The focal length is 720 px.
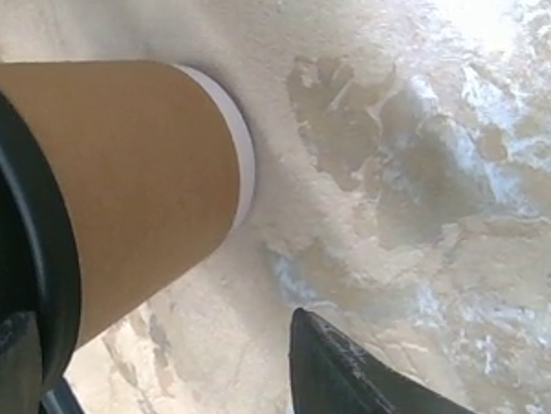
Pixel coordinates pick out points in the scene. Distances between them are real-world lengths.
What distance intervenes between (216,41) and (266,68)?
0.066ft

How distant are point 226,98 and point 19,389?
124 mm

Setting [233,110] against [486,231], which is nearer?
[486,231]

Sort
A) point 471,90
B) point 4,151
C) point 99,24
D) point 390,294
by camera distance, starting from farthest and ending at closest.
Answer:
1. point 99,24
2. point 390,294
3. point 471,90
4. point 4,151

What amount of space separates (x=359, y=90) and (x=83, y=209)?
0.082 metres

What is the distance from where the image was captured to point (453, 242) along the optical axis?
186 millimetres

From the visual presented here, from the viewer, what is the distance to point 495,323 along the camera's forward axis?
183mm

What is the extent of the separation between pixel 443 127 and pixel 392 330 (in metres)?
0.057

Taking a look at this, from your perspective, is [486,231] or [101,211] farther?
[486,231]

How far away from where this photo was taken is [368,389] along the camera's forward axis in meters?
0.101

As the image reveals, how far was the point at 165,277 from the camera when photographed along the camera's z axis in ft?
0.614

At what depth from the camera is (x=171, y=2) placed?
226mm

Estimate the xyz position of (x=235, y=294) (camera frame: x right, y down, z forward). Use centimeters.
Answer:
(-1.3, 2.8, 23.5)

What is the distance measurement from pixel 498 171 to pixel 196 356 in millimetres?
126

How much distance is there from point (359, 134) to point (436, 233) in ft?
0.106

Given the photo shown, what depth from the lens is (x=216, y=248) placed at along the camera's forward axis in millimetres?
217

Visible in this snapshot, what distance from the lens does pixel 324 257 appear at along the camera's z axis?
0.210 meters

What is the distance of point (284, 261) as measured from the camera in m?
0.220

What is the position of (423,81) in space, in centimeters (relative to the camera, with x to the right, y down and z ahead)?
(3.5, -3.0, 18.2)

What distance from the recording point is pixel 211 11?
217 mm

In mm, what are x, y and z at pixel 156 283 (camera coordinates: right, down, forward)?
(-31, 19, 182)

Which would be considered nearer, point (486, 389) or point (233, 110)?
point (486, 389)

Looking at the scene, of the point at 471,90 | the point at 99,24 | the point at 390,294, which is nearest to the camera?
the point at 471,90
